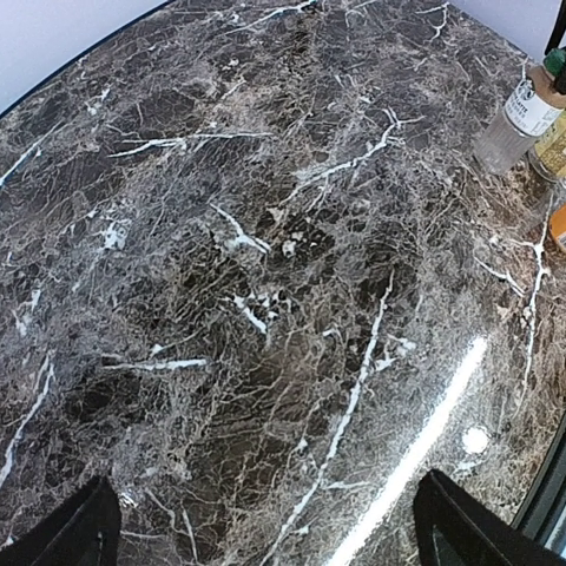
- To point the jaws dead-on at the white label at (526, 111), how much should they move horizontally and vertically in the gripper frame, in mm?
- right 264 mm, then up 116 mm
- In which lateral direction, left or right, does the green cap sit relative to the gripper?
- right
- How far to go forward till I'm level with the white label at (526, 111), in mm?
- 301 mm
